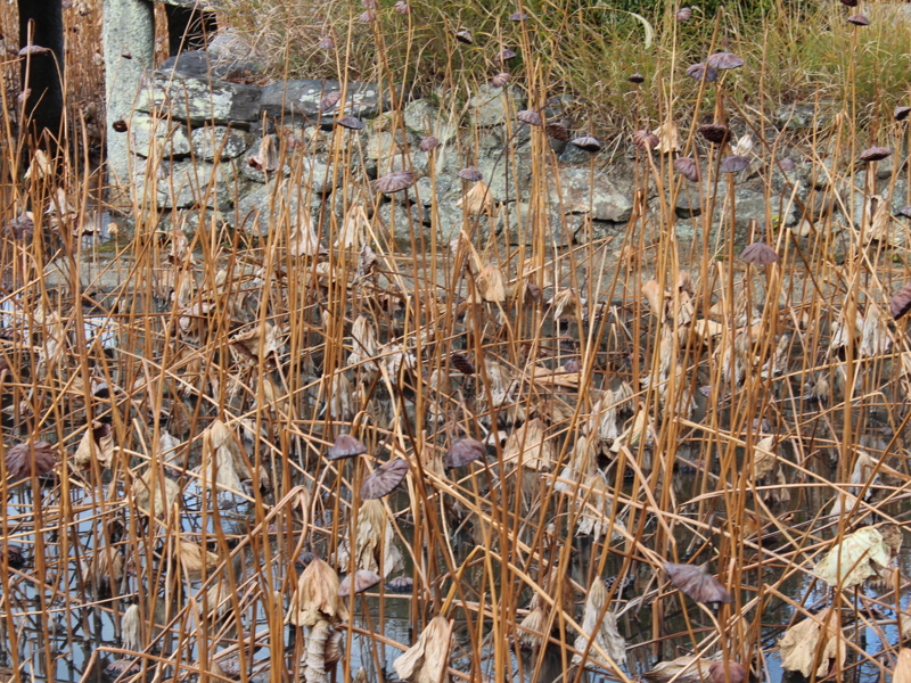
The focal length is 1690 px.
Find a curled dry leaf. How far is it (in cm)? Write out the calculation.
Location: (860, 556)
Endpoints: (820, 578), (901, 533)
Size in the image = sqrt((901 - 820)^2 + (578 - 533)^2) = 93 px
Real size ≈ 14.4 cm
Distance = focal length * real size / size in the image = 1690 * 14.4 / 93 = 261.7 cm
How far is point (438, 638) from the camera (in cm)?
256.2
